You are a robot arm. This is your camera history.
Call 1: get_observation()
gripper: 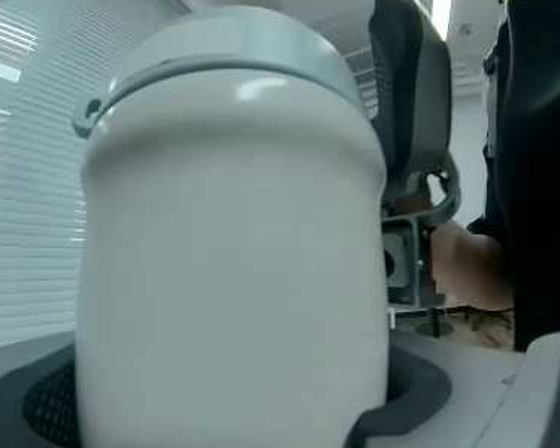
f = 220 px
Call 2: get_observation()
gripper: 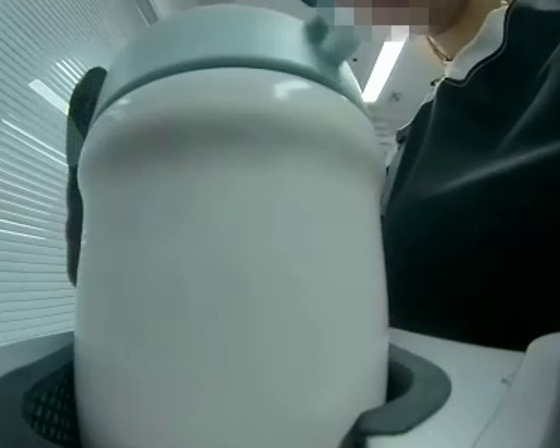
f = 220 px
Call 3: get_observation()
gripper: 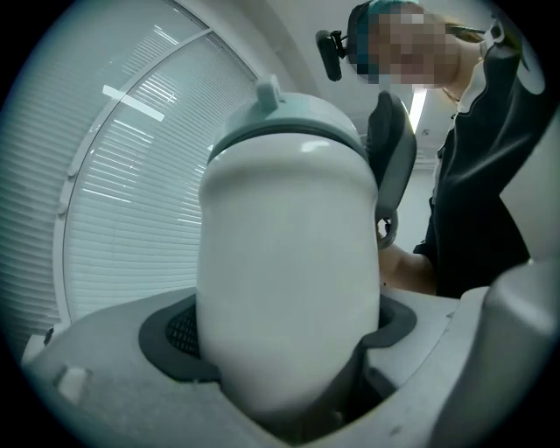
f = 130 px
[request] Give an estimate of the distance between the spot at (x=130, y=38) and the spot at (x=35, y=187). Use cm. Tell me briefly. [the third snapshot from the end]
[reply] My estimate is 63.0 cm.
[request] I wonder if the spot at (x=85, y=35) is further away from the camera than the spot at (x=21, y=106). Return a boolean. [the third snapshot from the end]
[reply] True
